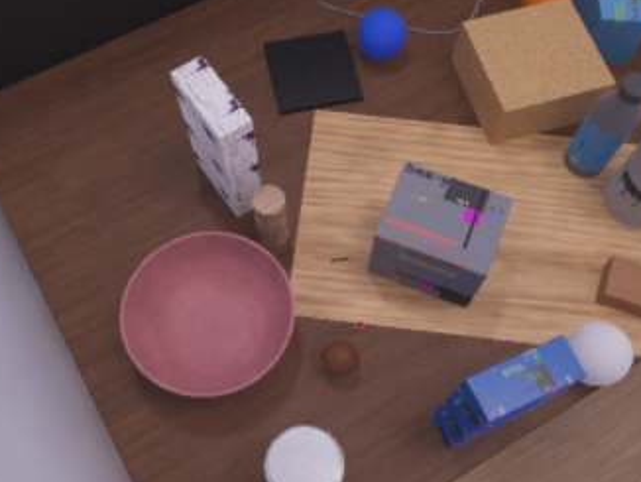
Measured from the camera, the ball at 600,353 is 637 mm away.
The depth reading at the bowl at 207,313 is 711 mm.
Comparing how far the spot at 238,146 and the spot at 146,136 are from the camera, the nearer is the spot at 238,146.
